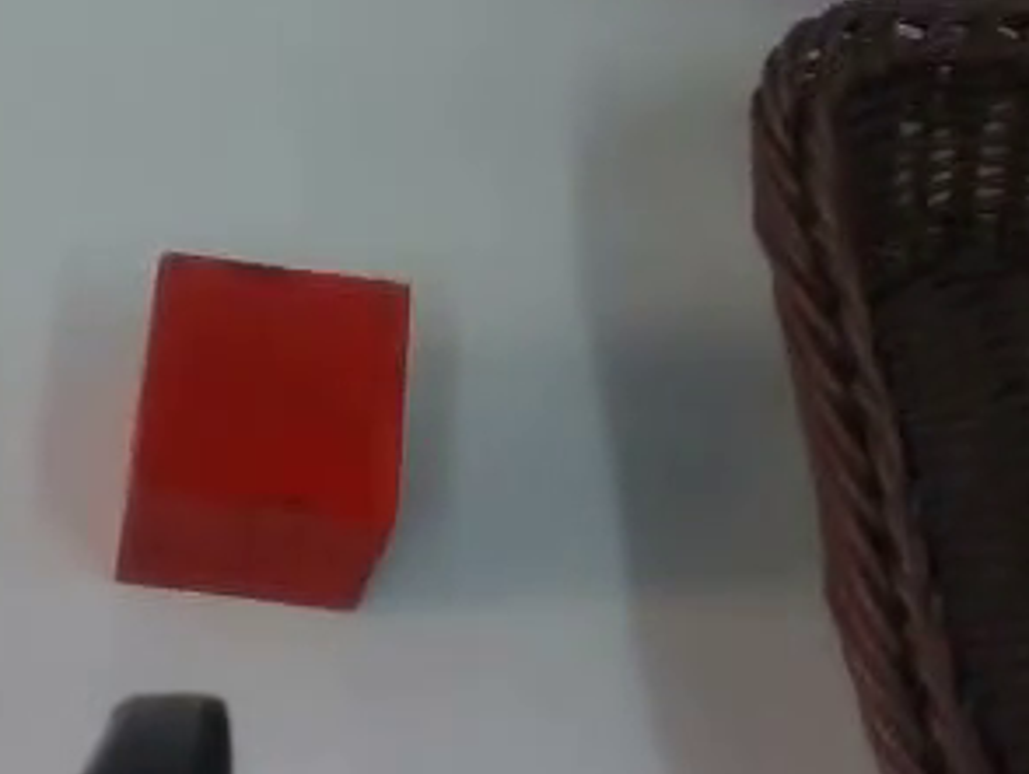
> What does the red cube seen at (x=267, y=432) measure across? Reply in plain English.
For the red cube seen at (x=267, y=432), the width is 4.9 cm.
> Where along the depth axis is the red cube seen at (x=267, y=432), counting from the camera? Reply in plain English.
Looking through the camera, the red cube seen at (x=267, y=432) is about 39.0 cm away.
